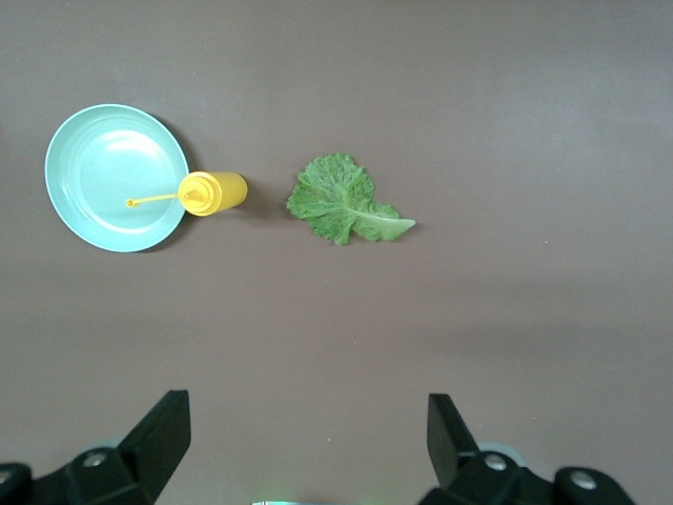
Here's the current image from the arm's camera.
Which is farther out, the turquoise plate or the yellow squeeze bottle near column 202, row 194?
the turquoise plate
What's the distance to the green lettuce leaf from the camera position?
56.1 cm
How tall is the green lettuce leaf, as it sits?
2.8 cm
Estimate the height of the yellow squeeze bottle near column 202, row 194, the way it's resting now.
15.3 cm
